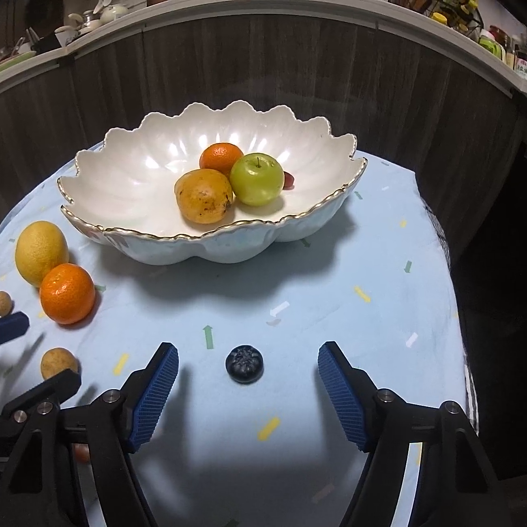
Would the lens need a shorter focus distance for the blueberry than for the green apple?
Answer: Yes.
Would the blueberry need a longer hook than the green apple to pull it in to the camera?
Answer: No.
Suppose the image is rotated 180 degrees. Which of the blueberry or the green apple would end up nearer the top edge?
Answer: The blueberry.
